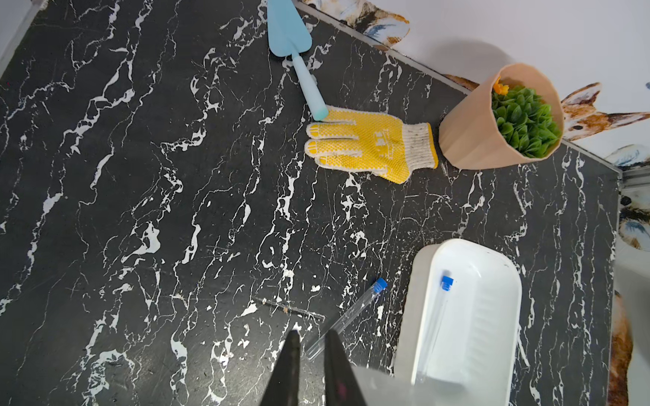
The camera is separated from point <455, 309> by 437 millimeters.
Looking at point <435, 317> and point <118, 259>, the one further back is point <435, 317>.
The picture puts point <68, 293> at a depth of 293 millimeters.
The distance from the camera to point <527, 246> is 501 millimeters.
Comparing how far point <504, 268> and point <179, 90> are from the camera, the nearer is point <179, 90>.
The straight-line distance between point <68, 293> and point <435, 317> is 514 millimeters.
